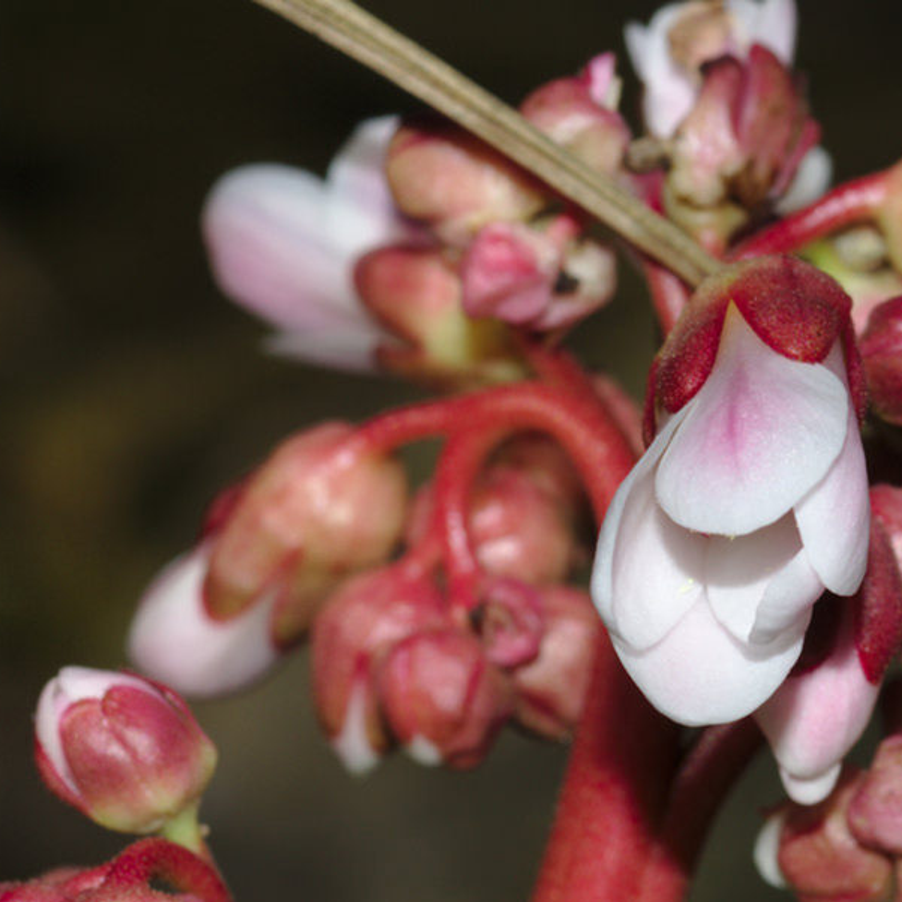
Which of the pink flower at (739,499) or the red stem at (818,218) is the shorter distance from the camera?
the pink flower
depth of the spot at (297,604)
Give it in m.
approximately 0.136 m
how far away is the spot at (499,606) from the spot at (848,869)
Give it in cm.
approximately 2.1 cm
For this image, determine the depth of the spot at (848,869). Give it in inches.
approximately 4.8 in
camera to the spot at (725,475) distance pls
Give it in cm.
approximately 10.3 cm
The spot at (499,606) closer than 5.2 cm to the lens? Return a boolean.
false
